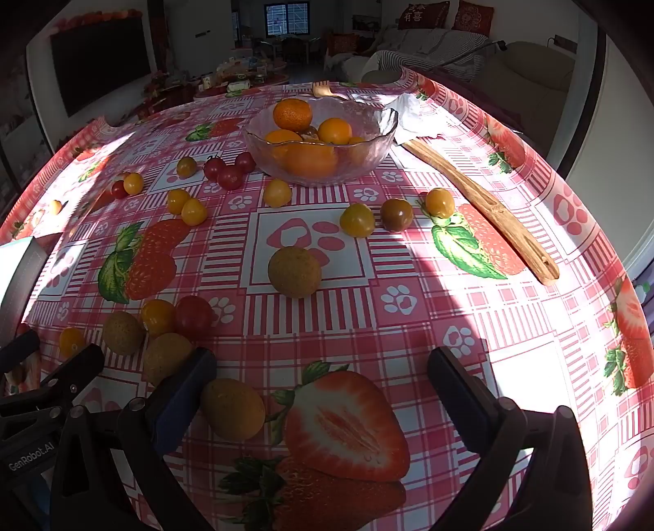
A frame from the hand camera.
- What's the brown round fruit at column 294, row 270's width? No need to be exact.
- 3 cm
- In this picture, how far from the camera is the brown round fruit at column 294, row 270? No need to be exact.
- 12 cm
